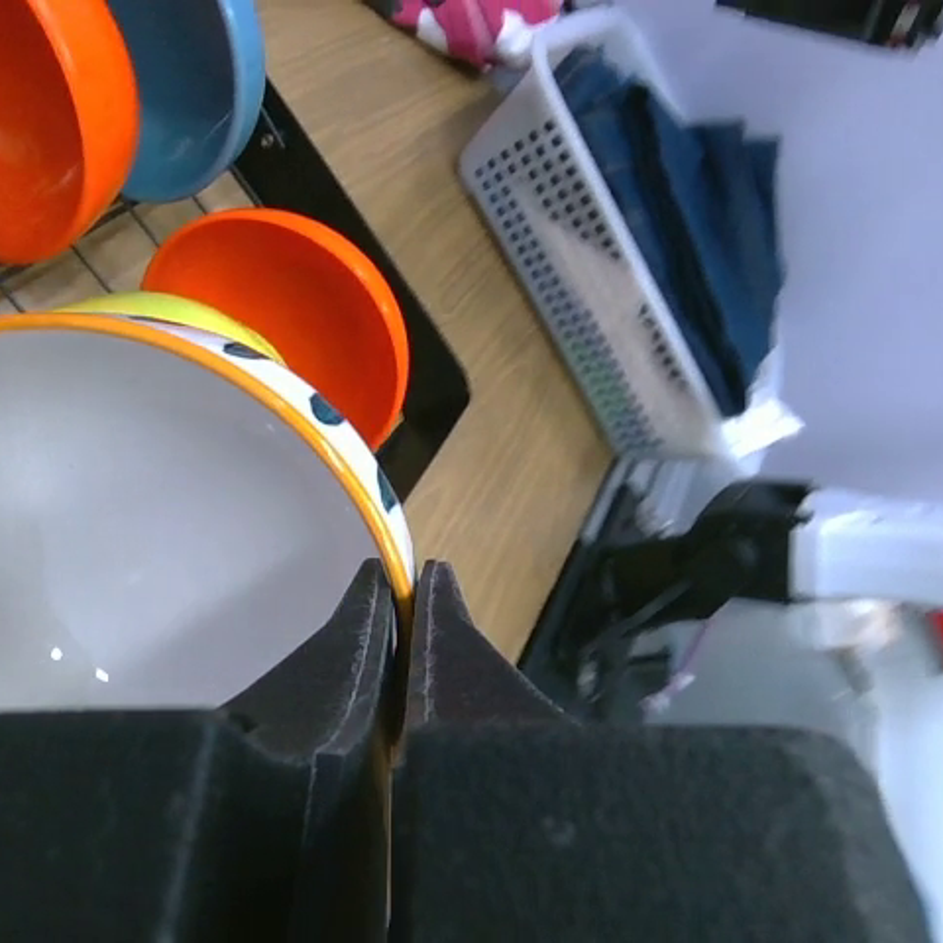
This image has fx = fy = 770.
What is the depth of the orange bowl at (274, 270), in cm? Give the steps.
Real size ≈ 9.8 cm
Edge pixels: (188, 224), (408, 377)
Size in pixels = sqrt((408 - 188)^2 + (377 - 224)^2) = 268 px
Depth = focal length * real size / size in pixels = 770 * 9.8 / 268 = 28.2 cm
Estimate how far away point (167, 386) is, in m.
0.139
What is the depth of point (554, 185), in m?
0.515
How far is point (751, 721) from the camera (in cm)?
71.4
